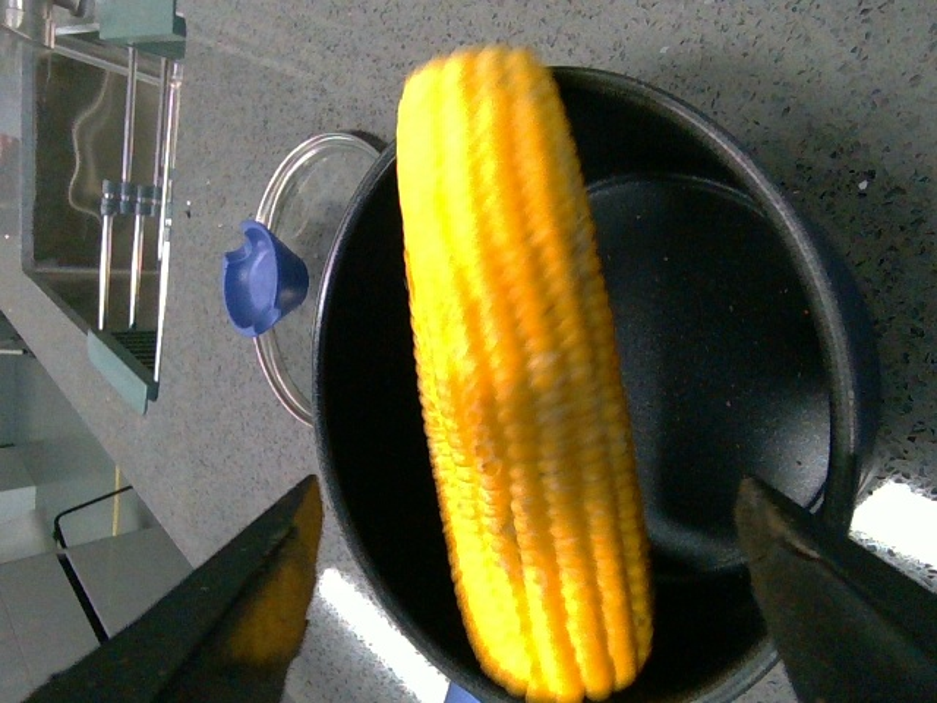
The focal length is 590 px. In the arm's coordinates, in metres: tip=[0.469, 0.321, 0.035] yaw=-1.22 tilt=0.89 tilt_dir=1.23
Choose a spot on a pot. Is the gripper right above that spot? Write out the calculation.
Pot: pixel (743, 330)
Spot straight below the gripper: (746, 431)
Error right in the image ≈ -0.001 m
Error up in the image ≈ 0.032 m
Image right, in the arm's axes = (cos(yaw), sin(yaw)) = (cos(-1.22), sin(-1.22)) = (0.344, -0.939)
Image up, in the arm's axes = (-sin(yaw), cos(yaw)) = (0.939, 0.344)
Move = error right * image right + error up * image up = -0.001 * (0.344, -0.939) + 0.032 * (0.939, 0.344) = (0.030, 0.012) m
Target = tip + move = (0.469, 0.321) + (0.030, 0.012) = (0.499, 0.333) m
Distance to move = sqrt(0.030^2 + 0.012^2) = 0.032 m
Lined up (within 0.02 m)? 0.032 >= 0.02, so no
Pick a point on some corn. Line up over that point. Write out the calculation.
Corn: pixel (521, 396)
Spot straight below the gripper: (746, 431)
Error right in the image ≈ -0.019 m
Error up in the image ≈ 0.013 m
Image right, in the arm's axes = (cos(yaw), sin(yaw)) = (cos(-1.22), sin(-1.22)) = (0.344, -0.939)
Image up, in the arm's axes = (-sin(yaw), cos(yaw)) = (0.939, 0.344)
Move = error right * image right + error up * image up = -0.019 * (0.344, -0.939) + 0.013 * (0.939, 0.344) = (0.006, 0.022) m
Target = tip + move = (0.469, 0.321) + (0.006, 0.022) = (0.475, 0.343) m
Distance to move = sqrt(0.006^2 + 0.022^2) = 0.023 m
Lined up to begin with (within 0.02 m)? 0.023 >= 0.02, so no
